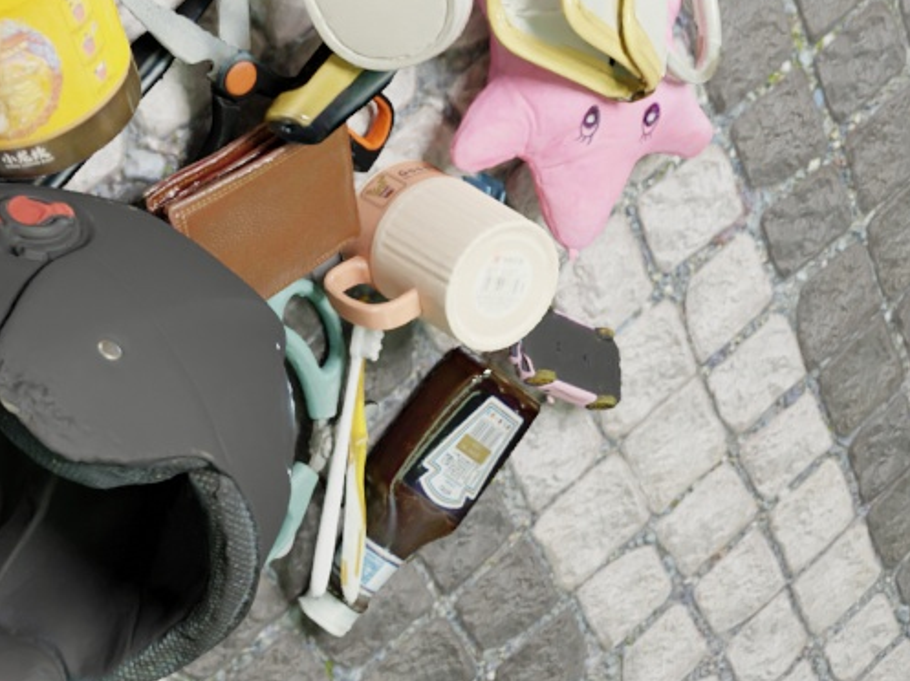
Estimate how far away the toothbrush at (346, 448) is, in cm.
100.3
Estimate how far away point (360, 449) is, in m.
1.006
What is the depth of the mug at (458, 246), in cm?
96.1
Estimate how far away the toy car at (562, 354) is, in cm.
108.0
